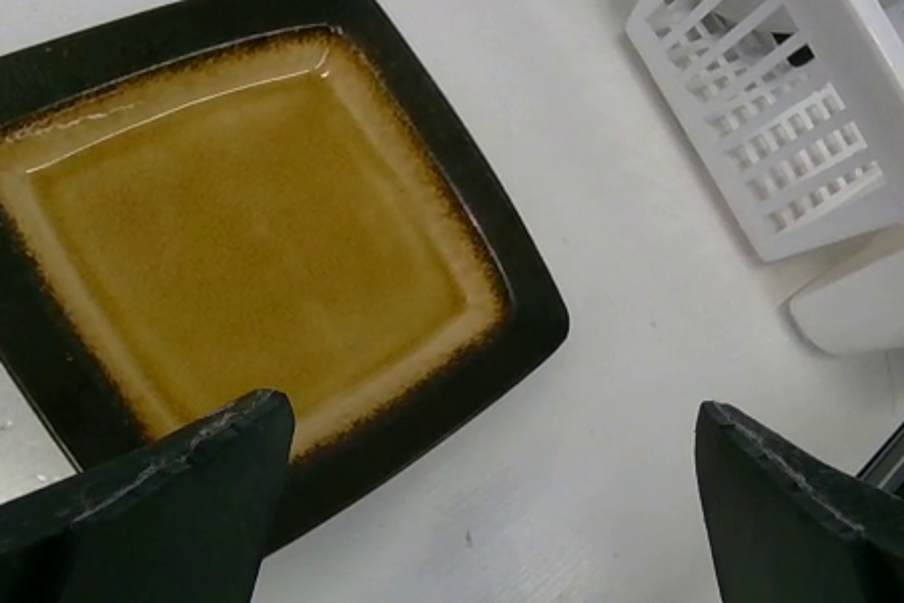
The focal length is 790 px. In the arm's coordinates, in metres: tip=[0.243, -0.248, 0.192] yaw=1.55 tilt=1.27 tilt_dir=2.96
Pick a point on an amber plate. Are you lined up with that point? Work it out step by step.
Amber plate: at (241, 219)
Where the gripper would land if it went straight down: (303, 506)
Error right in the image ≈ -0.033 m
Error up in the image ≈ 0.111 m
Image right, in the arm's axes = (cos(yaw), sin(yaw)) = (cos(1.55), sin(1.55)) = (0.021, 1.000)
Image up, in the arm's axes = (-sin(yaw), cos(yaw)) = (-1.000, 0.021)
Move = error right * image right + error up * image up = -0.033 * (0.021, 1.000) + 0.111 * (-1.000, 0.021) = (-0.112, -0.031) m
Goal = tip + move = (0.243, -0.248) + (-0.112, -0.031) = (0.131, -0.279) m
Distance to move = sqrt((-0.112)^2 + (-0.031)^2) = 0.116 m
Lined up (within 0.02 m)? 0.116 >= 0.02, so no
